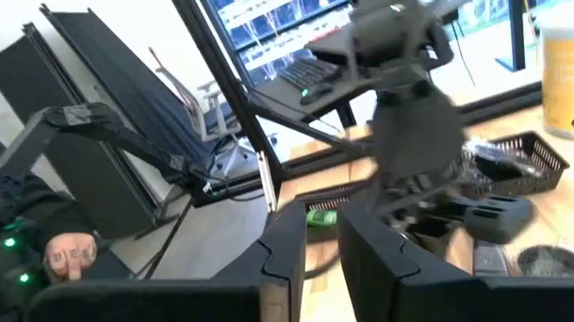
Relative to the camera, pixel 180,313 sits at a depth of 3.6 cm.
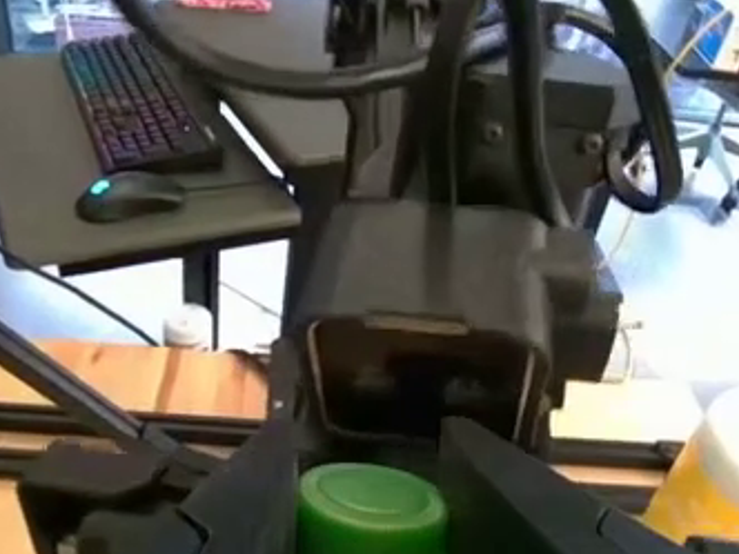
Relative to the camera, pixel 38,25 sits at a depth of 328.9 cm.
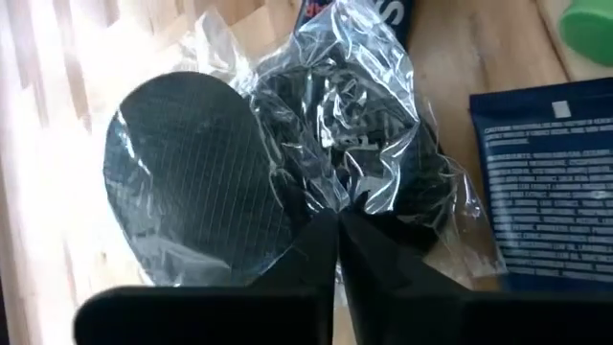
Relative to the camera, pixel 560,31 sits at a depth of 8.0 cm.
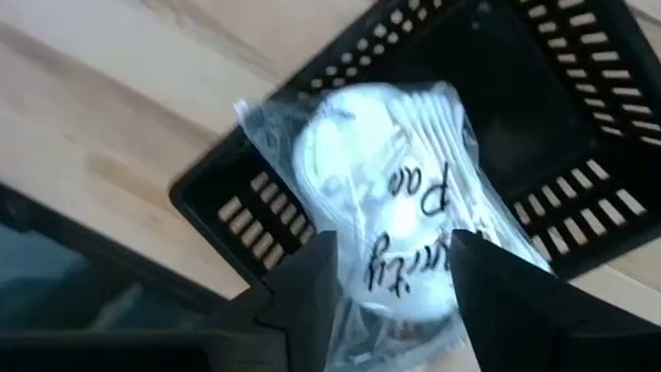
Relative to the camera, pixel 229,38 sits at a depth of 18.2 cm.
